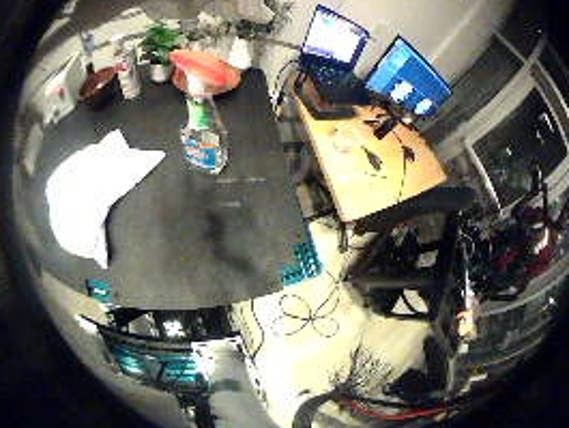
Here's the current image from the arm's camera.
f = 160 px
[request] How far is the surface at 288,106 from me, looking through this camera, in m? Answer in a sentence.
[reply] The camera sees the surface at 288,106 at a depth of 0.885 m.
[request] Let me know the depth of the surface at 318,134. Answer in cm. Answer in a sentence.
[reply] The depth of the surface at 318,134 is 56.7 cm.
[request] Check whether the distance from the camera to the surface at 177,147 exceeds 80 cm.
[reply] nope
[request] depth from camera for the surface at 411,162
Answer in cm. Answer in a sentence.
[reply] The z-distance from the camera to the surface at 411,162 is 77.5 cm.
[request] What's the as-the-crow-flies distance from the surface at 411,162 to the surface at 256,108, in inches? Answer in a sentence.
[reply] A string stretched from the surface at 411,162 to the surface at 256,108 would measure 37.0 in.
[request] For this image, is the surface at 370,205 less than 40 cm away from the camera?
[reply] nope
